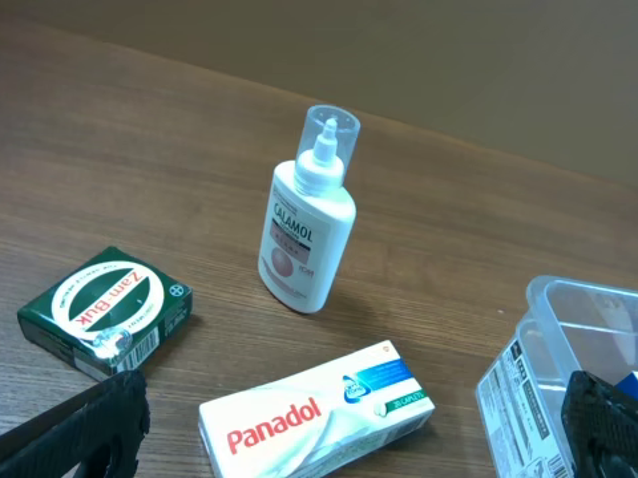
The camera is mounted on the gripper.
Q: What's the camera's distance to point (394, 52), in centimeters? No need to be exact. Return JSON.
A: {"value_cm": 55}
Q: Which one's nearer, the white Calamol bottle @ (305, 218) or the Panadol box @ (315, 414)? Return JSON.
A: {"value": "Panadol box"}
Q: What's the depth of point (287, 380) in this frame, in centimeters? No need to be exact. Return JSON.
A: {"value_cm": 23}
Q: Camera-to-green Zam-Buk box @ (106, 308) range, in centimeters? No need to be exact. Return JSON.
A: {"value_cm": 25}
Q: Point (117, 389) is it farther from camera than point (384, 237)? Return JSON.
A: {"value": false}
Q: Let me know the depth of point (261, 376). I need it in centimeters. No need to be exact. Return JSON.
A: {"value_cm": 26}
Q: Say how far the white Calamol bottle @ (305, 218) is from the green Zam-Buk box @ (106, 308). I need it in centimeters. No need to be exact. Return JSON.
A: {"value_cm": 12}
Q: What's the distance to point (613, 185) from the camera position, in centimeters? No need to be exact. Return JSON.
A: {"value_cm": 63}
